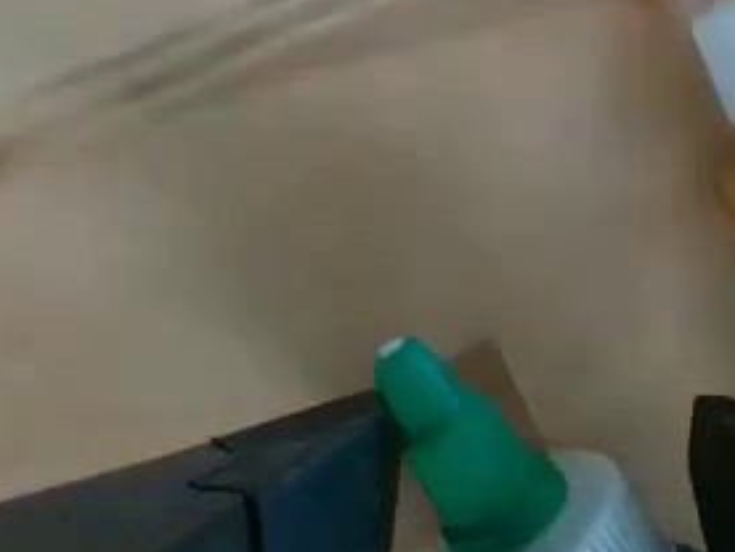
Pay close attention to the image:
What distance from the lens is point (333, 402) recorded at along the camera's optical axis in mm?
106

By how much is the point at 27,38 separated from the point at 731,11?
0.269ft

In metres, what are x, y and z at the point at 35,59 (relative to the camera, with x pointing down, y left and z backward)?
(-0.025, 0.039, -0.106)

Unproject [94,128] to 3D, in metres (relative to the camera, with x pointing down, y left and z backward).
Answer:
(-0.018, 0.032, -0.108)

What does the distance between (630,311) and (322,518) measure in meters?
0.06

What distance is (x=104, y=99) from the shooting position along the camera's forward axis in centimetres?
10.7

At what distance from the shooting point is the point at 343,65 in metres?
0.11

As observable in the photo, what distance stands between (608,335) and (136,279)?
0.207 feet

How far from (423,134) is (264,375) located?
0.04m

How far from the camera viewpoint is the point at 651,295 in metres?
0.12

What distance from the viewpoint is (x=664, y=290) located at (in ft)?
0.39

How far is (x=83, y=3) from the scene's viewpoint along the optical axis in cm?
10.6

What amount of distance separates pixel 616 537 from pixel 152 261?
6.5cm

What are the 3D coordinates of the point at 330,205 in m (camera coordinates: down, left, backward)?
(-0.009, 0.004, -0.112)

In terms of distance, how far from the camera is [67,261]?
0.358 ft

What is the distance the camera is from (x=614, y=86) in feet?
0.37

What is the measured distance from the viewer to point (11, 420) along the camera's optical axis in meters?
0.11

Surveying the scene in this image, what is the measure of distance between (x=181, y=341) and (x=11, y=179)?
28mm
